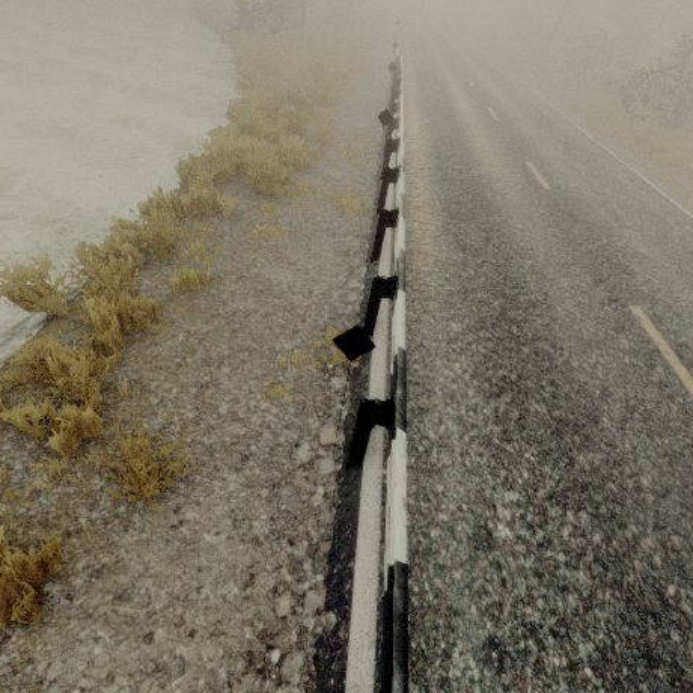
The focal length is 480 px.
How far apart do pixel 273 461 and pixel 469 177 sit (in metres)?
9.19

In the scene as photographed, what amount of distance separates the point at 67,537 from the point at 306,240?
18.4ft

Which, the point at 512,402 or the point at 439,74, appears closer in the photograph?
the point at 512,402

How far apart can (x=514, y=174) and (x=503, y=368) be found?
813 centimetres

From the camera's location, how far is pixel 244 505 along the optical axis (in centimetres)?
381

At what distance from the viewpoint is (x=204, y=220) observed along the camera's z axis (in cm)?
796

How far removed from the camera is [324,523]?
3.74m

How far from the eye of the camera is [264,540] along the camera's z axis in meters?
3.59

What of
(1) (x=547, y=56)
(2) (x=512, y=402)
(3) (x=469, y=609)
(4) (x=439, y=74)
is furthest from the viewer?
(1) (x=547, y=56)

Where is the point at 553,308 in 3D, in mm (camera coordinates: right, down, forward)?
(2839, -517, 6637)

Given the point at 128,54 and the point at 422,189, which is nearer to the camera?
the point at 422,189

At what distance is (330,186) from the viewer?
1013 centimetres

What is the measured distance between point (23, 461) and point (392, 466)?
2.98m

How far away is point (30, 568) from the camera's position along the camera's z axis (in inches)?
119

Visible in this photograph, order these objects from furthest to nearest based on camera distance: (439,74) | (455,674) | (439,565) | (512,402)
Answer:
1. (439,74)
2. (512,402)
3. (439,565)
4. (455,674)

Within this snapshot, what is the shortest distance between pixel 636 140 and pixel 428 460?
20182 millimetres

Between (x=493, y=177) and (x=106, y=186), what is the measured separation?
8388 millimetres

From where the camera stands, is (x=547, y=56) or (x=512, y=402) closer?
(x=512, y=402)

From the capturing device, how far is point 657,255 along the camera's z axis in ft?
29.0

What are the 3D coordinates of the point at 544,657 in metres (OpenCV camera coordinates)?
(1.25, 1.97, 2.97)

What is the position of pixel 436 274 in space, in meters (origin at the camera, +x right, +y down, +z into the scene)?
(1.31, -1.03, 7.09)

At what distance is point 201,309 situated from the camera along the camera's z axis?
19.4 feet
